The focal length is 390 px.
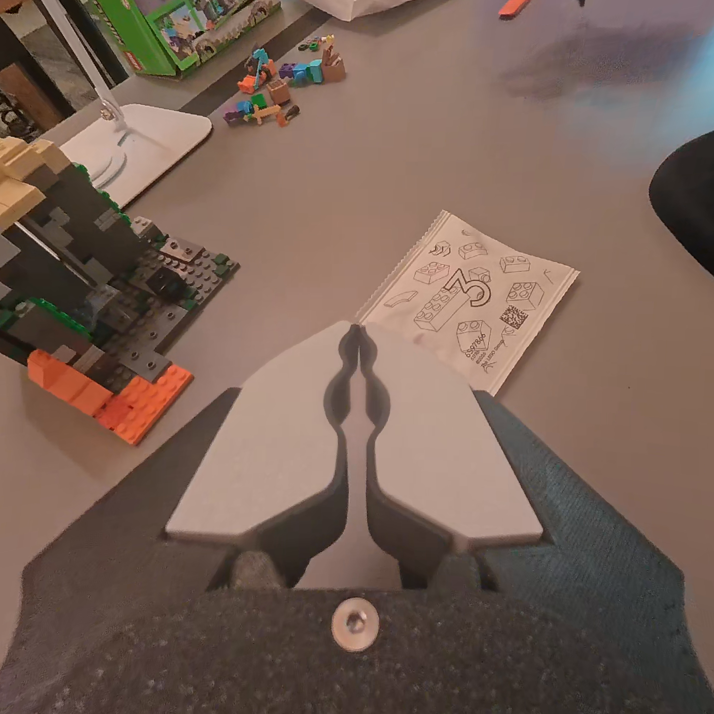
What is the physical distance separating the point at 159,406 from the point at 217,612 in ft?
0.633

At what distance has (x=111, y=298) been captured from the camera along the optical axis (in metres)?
0.271

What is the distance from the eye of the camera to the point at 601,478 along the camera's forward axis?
16.0 cm

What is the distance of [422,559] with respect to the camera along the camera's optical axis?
69 mm

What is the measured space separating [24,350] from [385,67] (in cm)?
38.2

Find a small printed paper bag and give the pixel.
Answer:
(471, 297)

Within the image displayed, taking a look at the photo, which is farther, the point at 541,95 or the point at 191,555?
the point at 541,95

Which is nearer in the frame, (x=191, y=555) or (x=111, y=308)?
(x=191, y=555)

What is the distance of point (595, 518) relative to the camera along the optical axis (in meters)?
0.066

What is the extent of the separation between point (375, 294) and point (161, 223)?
7.82 inches

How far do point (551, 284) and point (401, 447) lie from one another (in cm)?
17.5

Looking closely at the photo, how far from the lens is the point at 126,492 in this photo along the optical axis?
7.0cm

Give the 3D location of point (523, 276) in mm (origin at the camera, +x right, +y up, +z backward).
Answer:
(94, 46, -218)

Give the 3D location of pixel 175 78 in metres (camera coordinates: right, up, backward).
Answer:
(-0.211, 0.326, -0.458)

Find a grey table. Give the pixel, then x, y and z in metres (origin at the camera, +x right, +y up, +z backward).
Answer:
[400,151], at (0.035, 0.161, -0.303)

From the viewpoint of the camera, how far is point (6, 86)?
1.815 meters

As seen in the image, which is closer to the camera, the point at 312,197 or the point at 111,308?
the point at 111,308

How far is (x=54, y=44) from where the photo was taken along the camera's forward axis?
2783 millimetres

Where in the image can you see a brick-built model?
[47, 292]

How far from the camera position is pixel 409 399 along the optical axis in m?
0.093
